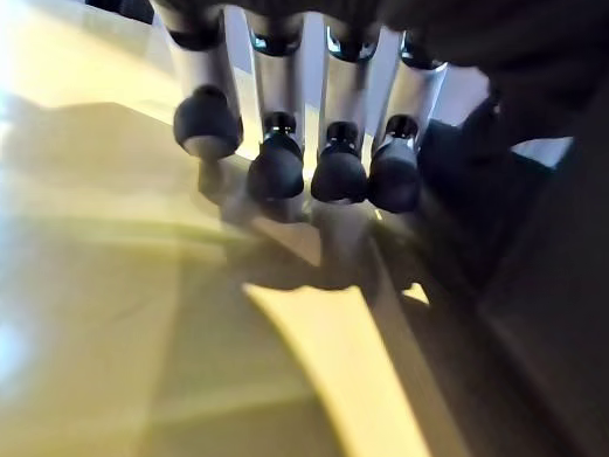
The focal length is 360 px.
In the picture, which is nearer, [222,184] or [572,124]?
[572,124]

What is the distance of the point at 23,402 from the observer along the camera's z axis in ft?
0.155

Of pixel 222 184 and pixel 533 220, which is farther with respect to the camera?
pixel 222 184

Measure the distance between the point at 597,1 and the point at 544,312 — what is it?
0.052 meters

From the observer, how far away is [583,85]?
2.70 inches

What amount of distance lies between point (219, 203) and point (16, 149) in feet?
0.177

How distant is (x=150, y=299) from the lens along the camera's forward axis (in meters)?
0.072

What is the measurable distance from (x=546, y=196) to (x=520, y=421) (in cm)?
4.9

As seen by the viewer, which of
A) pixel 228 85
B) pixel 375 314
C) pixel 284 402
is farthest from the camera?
pixel 228 85

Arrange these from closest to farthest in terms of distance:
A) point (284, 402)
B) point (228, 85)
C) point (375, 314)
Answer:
point (284, 402)
point (375, 314)
point (228, 85)

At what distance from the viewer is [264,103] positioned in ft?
0.457

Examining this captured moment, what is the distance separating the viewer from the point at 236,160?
158 millimetres

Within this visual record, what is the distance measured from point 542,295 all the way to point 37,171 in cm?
12.1

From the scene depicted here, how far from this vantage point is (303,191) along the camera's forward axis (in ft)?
0.500

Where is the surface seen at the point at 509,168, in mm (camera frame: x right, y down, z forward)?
(60, -17, 108)

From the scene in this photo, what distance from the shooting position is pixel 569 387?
2.48 inches

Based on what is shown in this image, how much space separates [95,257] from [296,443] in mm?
54

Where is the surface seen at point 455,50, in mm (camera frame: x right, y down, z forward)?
(31, -36, 79)

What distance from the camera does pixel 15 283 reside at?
0.062 m

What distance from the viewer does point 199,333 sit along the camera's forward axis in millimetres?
69

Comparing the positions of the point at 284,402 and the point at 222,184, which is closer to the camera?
the point at 284,402

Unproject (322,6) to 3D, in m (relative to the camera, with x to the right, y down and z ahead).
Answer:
(0.004, -0.049, 0.086)

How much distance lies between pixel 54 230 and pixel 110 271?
1.6cm
